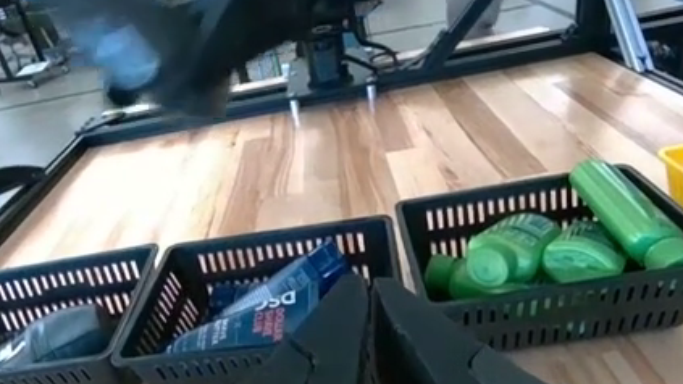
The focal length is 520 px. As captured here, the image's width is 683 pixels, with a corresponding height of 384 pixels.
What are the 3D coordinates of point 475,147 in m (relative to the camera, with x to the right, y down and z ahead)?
(0.138, -0.045, 0.552)

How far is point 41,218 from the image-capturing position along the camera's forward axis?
0.58 m

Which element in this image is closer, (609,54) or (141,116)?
(609,54)

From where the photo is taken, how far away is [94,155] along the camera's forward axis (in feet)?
2.43

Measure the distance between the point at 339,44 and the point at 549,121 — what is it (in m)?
0.31

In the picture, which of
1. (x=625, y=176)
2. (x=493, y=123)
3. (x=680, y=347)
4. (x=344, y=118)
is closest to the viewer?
(x=680, y=347)

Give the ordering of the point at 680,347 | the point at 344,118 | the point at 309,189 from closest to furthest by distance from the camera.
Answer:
the point at 680,347 → the point at 309,189 → the point at 344,118

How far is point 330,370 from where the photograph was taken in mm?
67

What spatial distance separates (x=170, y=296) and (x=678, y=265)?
29.4cm

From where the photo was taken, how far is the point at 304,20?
28.2 centimetres

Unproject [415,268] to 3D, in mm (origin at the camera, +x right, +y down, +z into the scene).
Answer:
(45, 47, 318)

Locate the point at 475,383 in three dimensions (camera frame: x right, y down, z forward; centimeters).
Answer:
(1.6, 2.4, 6.4)

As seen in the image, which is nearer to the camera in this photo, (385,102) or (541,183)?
(541,183)

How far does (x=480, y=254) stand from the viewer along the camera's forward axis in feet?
0.95

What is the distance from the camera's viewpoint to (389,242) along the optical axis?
1.089 feet

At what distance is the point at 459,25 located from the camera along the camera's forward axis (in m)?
0.73

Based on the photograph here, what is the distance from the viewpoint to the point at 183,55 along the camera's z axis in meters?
0.23

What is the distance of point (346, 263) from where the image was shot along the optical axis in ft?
1.07

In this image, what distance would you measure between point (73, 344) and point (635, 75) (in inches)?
26.50

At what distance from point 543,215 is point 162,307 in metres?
0.26

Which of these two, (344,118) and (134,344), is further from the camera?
(344,118)

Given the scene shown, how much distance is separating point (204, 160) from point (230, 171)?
6.4 cm

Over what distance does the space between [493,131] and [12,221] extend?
54.3cm
